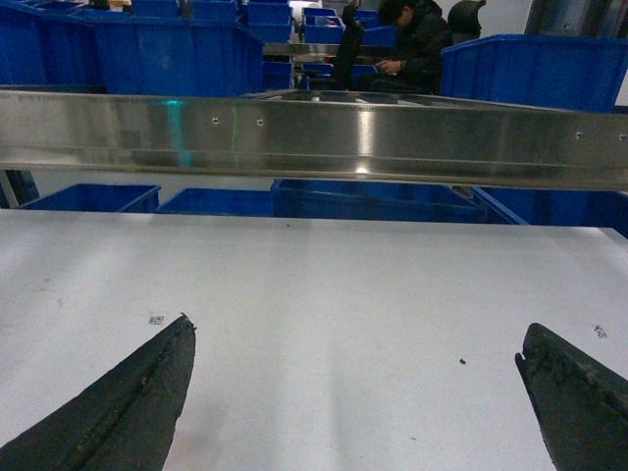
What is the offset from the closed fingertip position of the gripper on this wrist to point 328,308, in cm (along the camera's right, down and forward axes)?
(-0.4, 4.8, 32.7)

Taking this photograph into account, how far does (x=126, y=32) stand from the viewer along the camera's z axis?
91.2cm

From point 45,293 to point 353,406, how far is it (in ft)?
1.18

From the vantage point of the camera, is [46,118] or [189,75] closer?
[46,118]

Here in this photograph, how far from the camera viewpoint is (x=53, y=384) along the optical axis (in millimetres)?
328

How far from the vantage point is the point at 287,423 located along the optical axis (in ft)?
1.00

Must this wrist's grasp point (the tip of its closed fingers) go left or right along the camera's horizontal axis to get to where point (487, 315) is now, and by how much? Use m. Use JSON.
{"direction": "right", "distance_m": 0.169}

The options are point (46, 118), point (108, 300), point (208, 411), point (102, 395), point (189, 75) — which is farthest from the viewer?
point (189, 75)

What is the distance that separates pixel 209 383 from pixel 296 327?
10.2 cm

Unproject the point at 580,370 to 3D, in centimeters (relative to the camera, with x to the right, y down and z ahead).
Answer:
(5.4, 2.7, 8.2)

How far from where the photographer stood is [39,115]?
1.639 ft

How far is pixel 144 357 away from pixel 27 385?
33.8 cm

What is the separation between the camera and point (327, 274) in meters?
0.48

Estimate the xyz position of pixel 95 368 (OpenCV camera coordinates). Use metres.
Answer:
(-0.202, 0.110, 0.344)

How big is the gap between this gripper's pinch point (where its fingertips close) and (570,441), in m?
0.05

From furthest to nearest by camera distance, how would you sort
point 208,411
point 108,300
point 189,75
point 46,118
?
point 189,75 → point 46,118 → point 108,300 → point 208,411

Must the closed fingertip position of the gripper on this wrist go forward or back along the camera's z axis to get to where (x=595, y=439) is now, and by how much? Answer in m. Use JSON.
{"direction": "back", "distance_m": 0.025}

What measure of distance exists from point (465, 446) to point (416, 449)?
38 mm

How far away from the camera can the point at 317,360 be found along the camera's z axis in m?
0.36

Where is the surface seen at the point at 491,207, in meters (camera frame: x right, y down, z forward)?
(0.387, -0.085, 0.905)

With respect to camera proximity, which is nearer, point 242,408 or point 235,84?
point 242,408

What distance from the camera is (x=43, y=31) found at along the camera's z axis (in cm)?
85.5

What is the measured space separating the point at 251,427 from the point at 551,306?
1.162ft

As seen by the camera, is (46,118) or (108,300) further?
(46,118)

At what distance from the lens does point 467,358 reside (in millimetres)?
369

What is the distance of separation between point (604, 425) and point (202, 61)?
1.05 metres

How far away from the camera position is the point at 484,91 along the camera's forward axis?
1.02m
